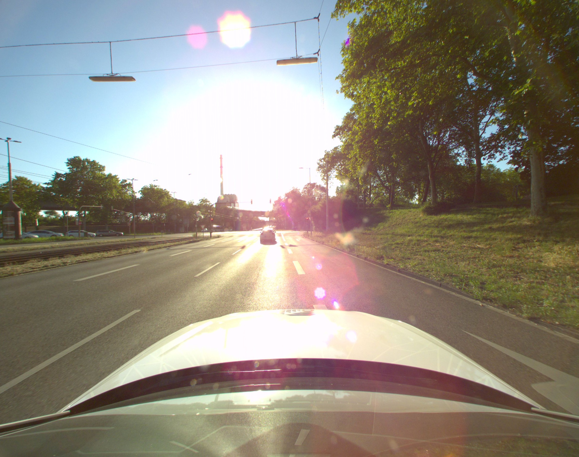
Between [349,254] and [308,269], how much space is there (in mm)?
5461

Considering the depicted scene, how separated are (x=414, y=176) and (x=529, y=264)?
5018 cm

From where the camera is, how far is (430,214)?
62.7 feet

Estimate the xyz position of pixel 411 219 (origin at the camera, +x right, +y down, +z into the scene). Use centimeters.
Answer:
(1120, -76, 2057)

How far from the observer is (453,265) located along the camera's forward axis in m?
7.32

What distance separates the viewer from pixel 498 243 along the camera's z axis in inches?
306

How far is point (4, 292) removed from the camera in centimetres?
558

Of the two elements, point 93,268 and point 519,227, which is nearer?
point 93,268

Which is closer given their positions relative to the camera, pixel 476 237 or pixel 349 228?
pixel 476 237

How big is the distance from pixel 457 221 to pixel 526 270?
31.9 feet

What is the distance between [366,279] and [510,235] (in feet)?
26.1

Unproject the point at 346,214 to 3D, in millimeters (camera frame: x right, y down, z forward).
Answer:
(9468, -2316, 38707)

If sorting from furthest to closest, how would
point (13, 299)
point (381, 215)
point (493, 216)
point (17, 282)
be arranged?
point (381, 215), point (493, 216), point (17, 282), point (13, 299)

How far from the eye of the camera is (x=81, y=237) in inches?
1361

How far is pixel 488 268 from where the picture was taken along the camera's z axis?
6.69 meters

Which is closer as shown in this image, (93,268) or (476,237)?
(93,268)

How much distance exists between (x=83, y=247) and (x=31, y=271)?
1484cm

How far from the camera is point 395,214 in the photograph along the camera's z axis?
25.1 metres

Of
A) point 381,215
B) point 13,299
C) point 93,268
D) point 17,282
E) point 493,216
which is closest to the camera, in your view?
point 13,299

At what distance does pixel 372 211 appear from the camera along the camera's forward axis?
111 ft

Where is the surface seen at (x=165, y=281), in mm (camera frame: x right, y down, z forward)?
(-3806, 1575, 6418)

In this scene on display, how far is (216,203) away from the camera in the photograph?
34564mm

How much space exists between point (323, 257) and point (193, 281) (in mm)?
6488
